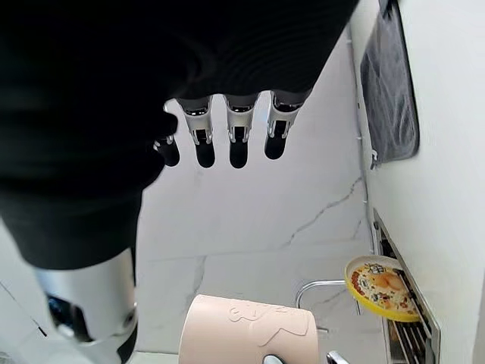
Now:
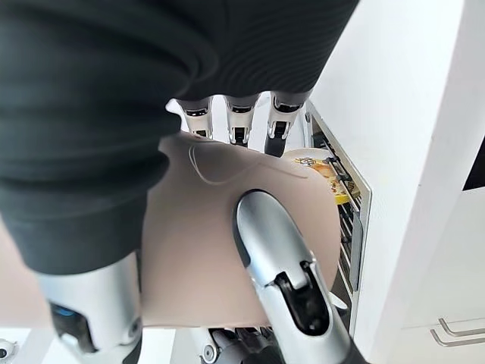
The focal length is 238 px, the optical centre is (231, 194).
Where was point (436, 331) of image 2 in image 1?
out of view
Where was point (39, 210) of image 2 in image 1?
on the gripper
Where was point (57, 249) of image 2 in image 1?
on the gripper
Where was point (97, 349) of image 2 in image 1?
on the gripper
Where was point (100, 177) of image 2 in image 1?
on the gripper
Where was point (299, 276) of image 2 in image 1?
out of view
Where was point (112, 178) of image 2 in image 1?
on the gripper
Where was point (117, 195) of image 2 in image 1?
on the gripper
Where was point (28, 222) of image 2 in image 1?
on the gripper
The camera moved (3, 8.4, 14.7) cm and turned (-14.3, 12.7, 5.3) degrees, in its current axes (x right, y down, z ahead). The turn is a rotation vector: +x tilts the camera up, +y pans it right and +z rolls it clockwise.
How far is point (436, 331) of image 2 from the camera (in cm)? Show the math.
Match in image 1: out of view, so can't triangulate
Estimated depth ≈ 48.1 cm
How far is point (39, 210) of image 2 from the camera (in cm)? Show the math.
Match in image 1: it moves with the camera, so can't triangulate
Estimated depth ≈ 5.0 cm
